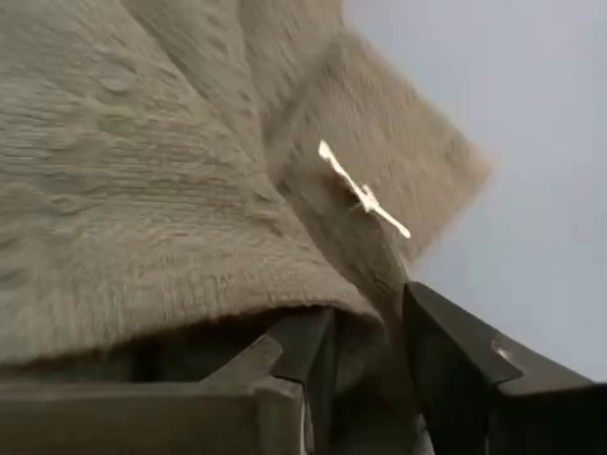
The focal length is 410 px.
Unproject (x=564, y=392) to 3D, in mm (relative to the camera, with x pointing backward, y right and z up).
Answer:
(-42, 28, -18)

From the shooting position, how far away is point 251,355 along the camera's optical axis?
0.067 metres

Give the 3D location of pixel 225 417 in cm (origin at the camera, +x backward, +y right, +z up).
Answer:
(-3.6, -0.7, -1.7)

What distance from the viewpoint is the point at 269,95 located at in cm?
15.8

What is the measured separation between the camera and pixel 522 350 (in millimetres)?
66

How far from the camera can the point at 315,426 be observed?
0.225 feet

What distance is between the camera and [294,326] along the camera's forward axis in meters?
0.078

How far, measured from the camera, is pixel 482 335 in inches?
2.81

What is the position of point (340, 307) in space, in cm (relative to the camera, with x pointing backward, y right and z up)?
(-9.4, 0.9, -1.8)

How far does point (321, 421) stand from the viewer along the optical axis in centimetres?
7.5

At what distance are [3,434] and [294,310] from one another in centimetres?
5.5

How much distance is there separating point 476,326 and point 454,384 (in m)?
0.012

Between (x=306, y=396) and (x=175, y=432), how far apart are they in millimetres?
26

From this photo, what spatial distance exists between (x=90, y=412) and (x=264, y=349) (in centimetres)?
3.5

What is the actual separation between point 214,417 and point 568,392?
0.119 ft

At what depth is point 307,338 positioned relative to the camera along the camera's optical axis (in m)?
0.073

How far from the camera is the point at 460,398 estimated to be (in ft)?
0.223
